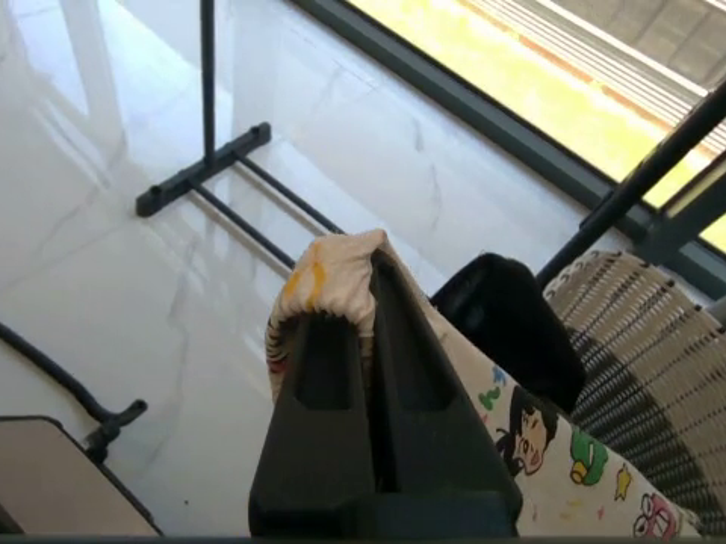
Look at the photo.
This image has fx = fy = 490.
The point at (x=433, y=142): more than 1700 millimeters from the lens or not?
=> nope
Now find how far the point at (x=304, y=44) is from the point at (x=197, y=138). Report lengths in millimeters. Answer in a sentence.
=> The actual distance between the point at (x=197, y=138) and the point at (x=304, y=44) is close to 482 millimeters.
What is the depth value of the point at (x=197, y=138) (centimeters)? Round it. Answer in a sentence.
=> The distance from the camera to the point at (x=197, y=138) is 103 centimeters.
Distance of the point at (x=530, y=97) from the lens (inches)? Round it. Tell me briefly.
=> The depth of the point at (x=530, y=97) is 50 inches.
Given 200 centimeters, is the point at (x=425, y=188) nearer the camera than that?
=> yep
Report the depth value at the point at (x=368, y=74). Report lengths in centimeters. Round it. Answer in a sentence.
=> Relative to the camera, the point at (x=368, y=74) sits at a depth of 131 centimeters.
